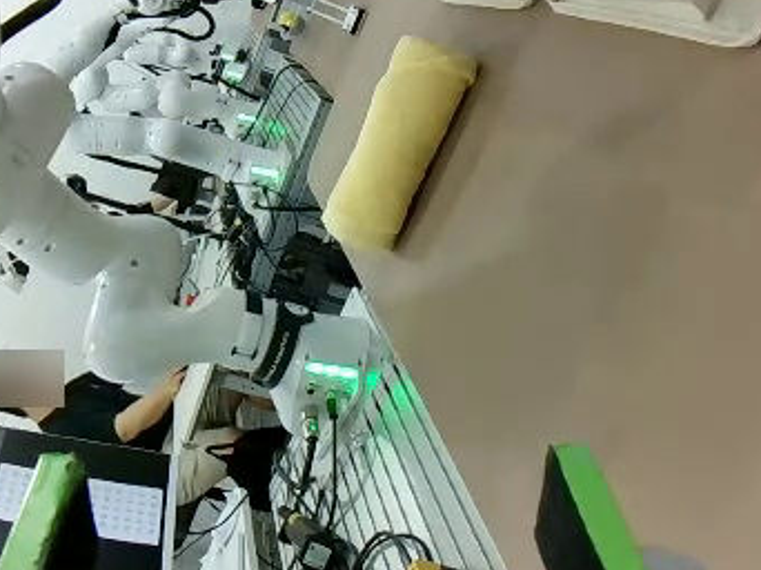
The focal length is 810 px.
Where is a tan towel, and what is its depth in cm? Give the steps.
Location: (419, 94)
Opposite edges: (350, 243), (442, 48)
Apparent size = √((442 - 350)² + (243 - 48)²) = 216 px
Real size ≈ 20.7 cm
Depth = focal length × real size / apparent size = 810 × 20.7 / 216 = 77.6 cm
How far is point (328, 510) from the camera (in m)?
1.130
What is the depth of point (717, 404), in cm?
34.5
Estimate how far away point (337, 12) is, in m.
2.153
